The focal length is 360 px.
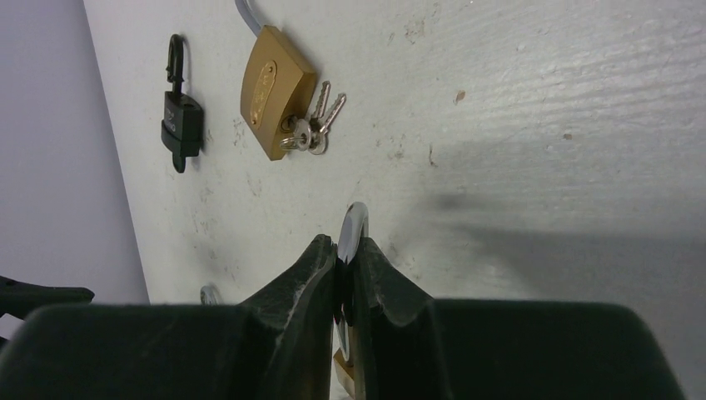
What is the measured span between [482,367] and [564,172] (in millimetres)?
109

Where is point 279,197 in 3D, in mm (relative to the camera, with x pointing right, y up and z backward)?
(-52, 2, -266)

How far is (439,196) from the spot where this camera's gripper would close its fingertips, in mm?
47

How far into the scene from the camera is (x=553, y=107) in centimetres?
11.8

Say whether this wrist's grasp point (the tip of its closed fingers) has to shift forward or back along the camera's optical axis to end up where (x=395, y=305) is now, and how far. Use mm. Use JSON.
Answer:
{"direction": "back", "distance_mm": 71}

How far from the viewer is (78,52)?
28.18 inches

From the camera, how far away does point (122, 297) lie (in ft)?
2.564

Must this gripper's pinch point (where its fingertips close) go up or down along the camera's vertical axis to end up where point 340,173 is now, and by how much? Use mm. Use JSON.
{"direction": "up", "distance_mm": 33}

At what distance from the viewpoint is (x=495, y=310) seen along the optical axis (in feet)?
0.111

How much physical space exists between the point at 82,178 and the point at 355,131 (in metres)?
0.767

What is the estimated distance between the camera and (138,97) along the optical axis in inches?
20.65

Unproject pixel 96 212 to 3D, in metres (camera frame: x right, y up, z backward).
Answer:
(-0.529, -0.028, -0.745)

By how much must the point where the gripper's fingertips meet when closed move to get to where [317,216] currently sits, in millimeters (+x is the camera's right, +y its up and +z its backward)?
(-18, 7, -83)

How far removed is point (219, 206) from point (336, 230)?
0.187 meters

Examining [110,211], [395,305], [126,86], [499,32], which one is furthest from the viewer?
[110,211]

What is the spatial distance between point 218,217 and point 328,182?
0.194 meters

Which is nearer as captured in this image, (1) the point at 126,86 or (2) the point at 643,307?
(2) the point at 643,307

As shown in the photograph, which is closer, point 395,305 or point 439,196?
point 395,305

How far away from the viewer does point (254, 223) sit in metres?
0.305

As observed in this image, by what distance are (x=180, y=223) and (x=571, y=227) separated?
0.466 meters

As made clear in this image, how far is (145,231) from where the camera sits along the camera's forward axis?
0.664 metres

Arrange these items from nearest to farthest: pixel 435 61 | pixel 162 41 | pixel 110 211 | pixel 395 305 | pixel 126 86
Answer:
pixel 395 305 → pixel 435 61 → pixel 162 41 → pixel 126 86 → pixel 110 211

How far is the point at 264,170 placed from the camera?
274mm

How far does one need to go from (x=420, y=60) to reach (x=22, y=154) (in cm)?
82.4

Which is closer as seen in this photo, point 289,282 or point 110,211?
point 289,282

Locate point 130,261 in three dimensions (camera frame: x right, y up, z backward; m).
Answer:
(-0.484, -0.136, -0.788)

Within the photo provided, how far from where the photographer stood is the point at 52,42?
2.265 feet
